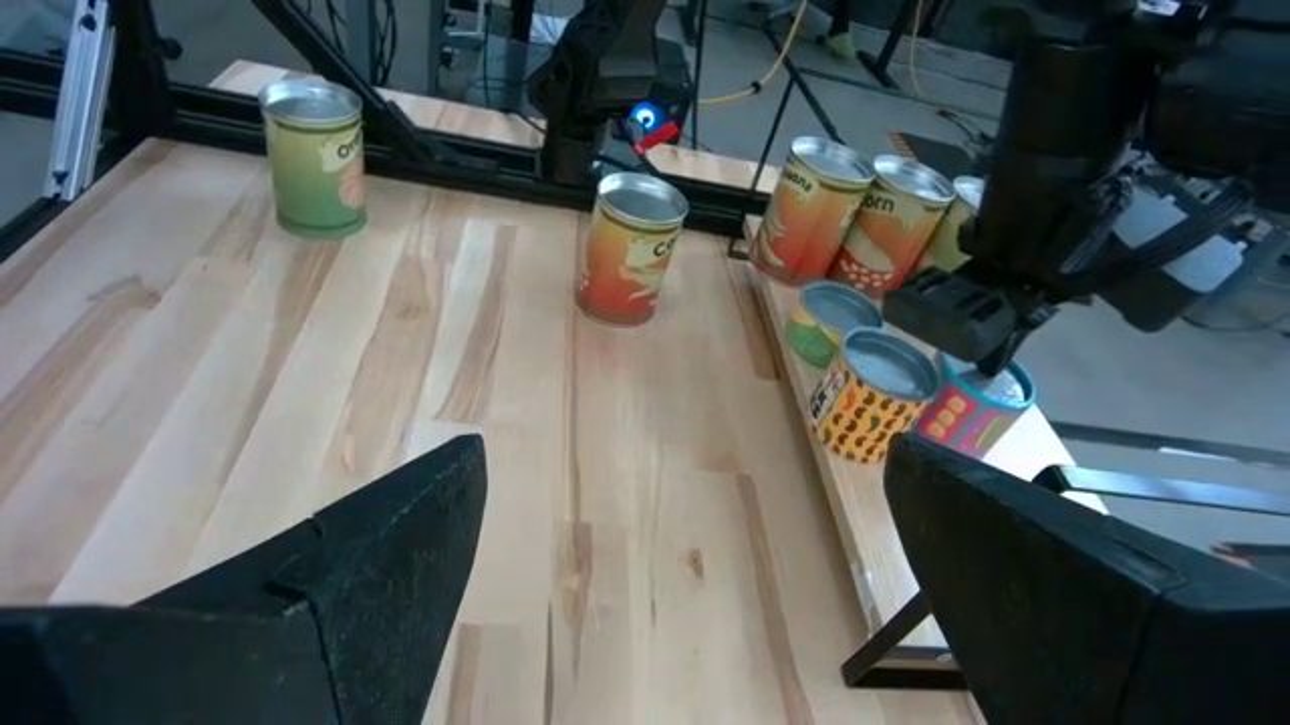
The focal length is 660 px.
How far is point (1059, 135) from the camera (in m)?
0.305
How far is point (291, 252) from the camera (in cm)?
49.6
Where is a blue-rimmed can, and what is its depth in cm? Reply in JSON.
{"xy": [978, 405], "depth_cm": 39.5}
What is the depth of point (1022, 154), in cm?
32.0
